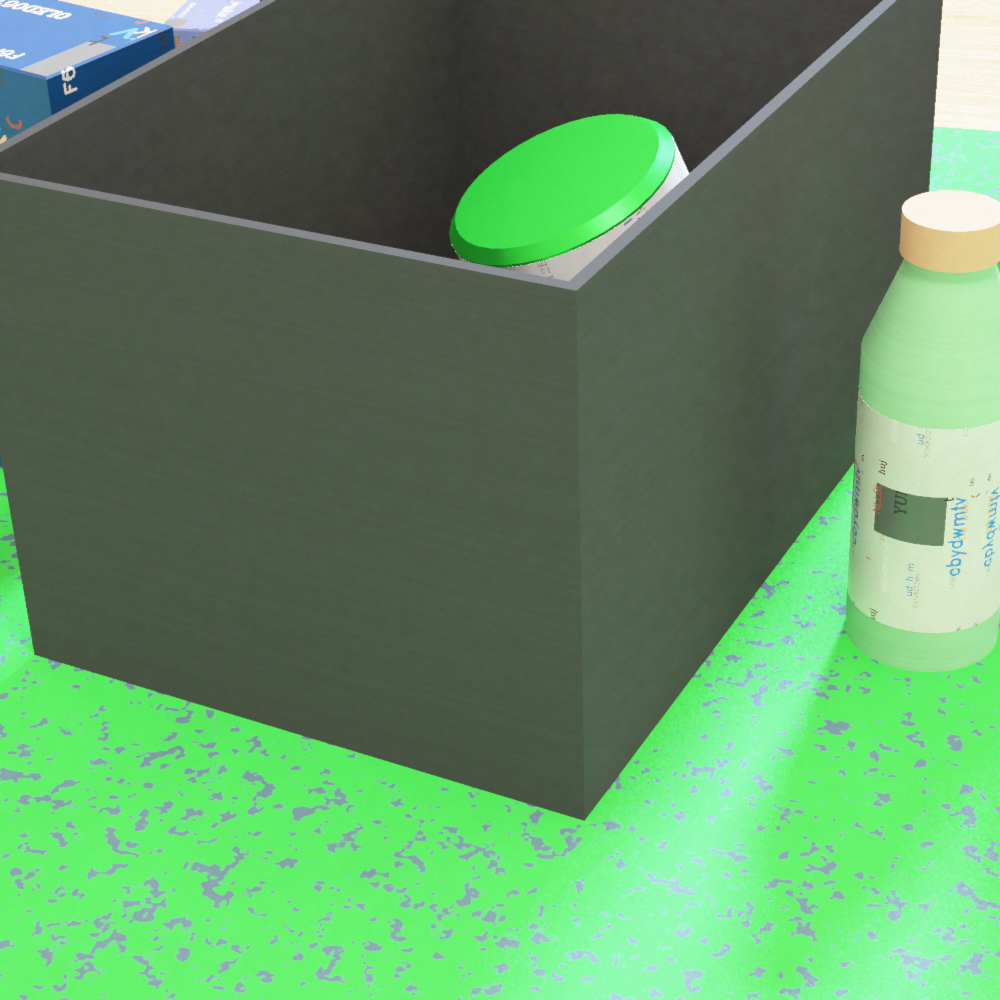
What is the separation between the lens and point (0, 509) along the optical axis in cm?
80.7

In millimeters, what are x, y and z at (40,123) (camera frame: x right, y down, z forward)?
(-139, -114, 669)

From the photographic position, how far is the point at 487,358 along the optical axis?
58.0 cm

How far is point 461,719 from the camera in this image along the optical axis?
64.8 cm

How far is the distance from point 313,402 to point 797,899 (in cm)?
19.2

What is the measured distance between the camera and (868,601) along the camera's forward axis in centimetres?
70.1

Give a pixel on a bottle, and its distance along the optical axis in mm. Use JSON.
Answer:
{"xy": [930, 446], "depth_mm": 661}

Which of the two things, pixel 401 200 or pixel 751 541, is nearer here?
pixel 751 541

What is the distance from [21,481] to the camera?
688mm

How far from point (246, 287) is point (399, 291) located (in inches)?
1.95

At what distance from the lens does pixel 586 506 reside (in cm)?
59.3

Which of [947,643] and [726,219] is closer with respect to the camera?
[726,219]

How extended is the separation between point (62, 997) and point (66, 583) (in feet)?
0.514

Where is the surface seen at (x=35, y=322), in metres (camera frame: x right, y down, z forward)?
(-0.137, -0.052, 0.652)

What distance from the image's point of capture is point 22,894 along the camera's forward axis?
624 mm

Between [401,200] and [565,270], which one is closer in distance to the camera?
[565,270]

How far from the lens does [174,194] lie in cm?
73.4

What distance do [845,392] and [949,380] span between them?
0.454ft
